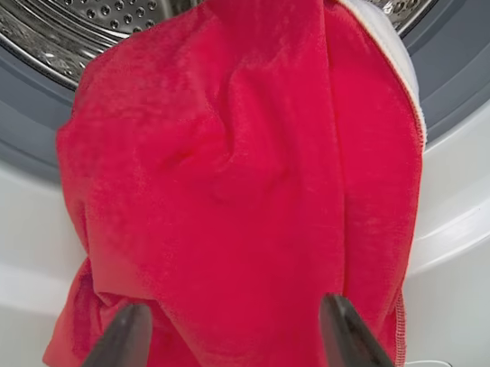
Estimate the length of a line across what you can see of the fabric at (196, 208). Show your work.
Real size ≈ 15.2 cm
Edges: (64, 196), (412, 229)
Apparent size = √((412 − 64)² + (229 − 196)²) = 350 px
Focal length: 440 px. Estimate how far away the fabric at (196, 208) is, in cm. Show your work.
Depth = focal length × real size / apparent size = 440 × 15.2 / 350 = 19.1 cm
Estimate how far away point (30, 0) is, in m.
0.45
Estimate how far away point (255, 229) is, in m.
0.20
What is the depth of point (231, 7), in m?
0.21
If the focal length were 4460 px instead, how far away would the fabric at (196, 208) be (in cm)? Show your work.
Depth = focal length × real size / apparent size = 4460 × 15.2 / 350 = 193.7 cm
